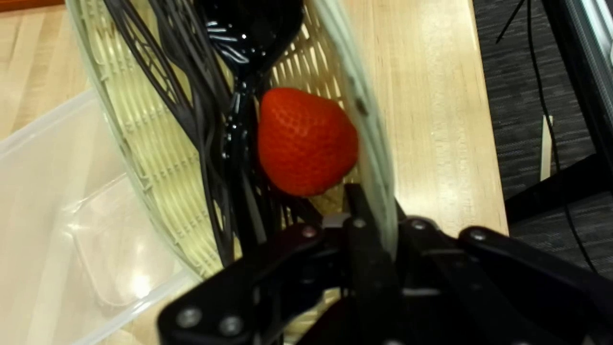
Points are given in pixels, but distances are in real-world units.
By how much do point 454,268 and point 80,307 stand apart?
353 millimetres

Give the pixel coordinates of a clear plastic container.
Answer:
[85, 210]

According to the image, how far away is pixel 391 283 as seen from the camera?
0.089 meters

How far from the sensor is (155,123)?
0.707 feet

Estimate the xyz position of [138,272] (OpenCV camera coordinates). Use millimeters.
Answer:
(-157, 93, 326)

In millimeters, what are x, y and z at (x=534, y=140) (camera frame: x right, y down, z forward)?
(823, -117, 1271)

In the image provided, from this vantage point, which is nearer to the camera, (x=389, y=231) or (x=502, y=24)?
(x=389, y=231)

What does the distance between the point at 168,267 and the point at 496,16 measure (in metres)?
1.611

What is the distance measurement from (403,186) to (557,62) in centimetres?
140.7

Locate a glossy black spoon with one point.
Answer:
(249, 39)

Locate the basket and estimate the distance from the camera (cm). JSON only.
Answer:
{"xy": [127, 103], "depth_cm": 20.8}

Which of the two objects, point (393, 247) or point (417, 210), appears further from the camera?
point (417, 210)

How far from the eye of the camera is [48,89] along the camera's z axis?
16.12 inches

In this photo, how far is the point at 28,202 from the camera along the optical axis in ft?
1.203

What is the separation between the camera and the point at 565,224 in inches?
46.94

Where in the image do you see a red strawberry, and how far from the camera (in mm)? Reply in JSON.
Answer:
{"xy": [307, 142], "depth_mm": 152}

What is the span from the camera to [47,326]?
324 millimetres

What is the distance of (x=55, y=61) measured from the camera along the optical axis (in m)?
0.421

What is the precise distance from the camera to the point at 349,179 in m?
0.167

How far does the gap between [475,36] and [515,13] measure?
1.349 m

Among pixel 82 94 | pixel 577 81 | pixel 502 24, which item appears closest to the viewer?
pixel 82 94
